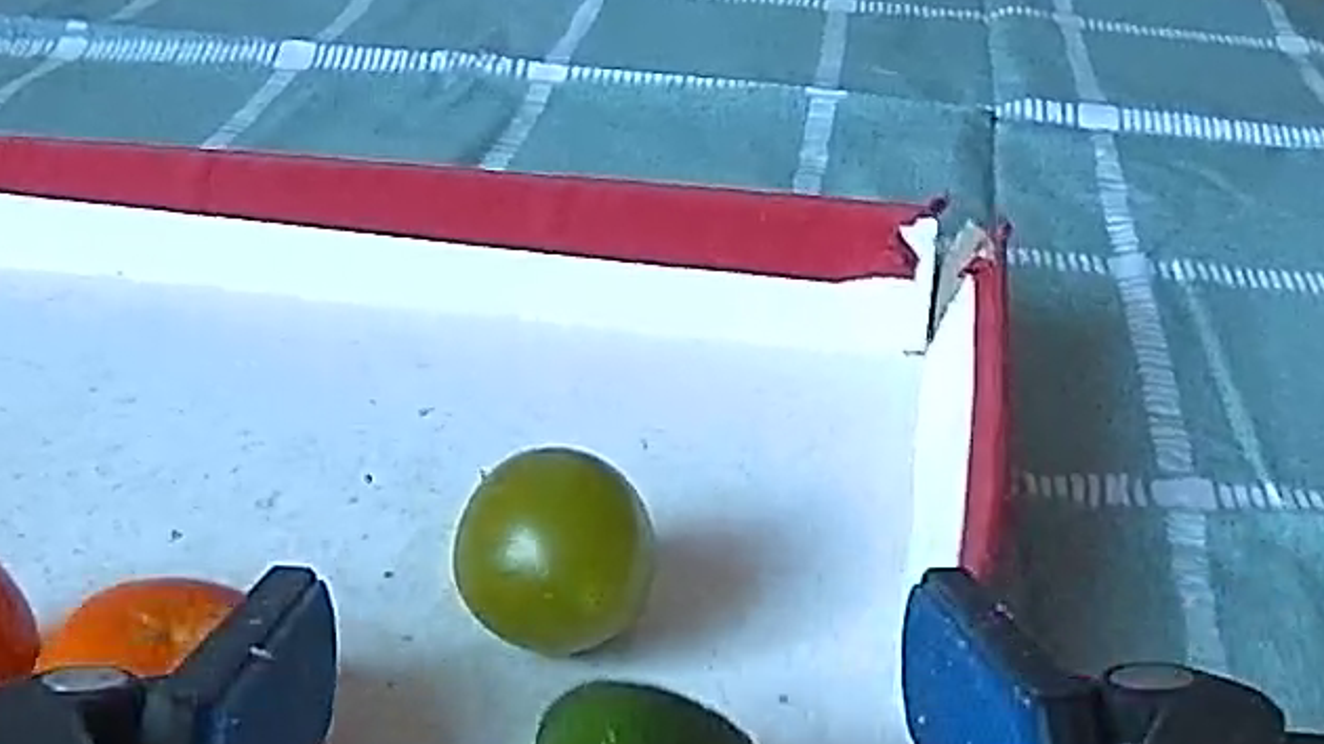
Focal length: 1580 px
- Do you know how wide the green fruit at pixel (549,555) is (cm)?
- approximately 3.3 centimeters
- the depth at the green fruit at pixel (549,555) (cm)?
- approximately 25.1 centimeters
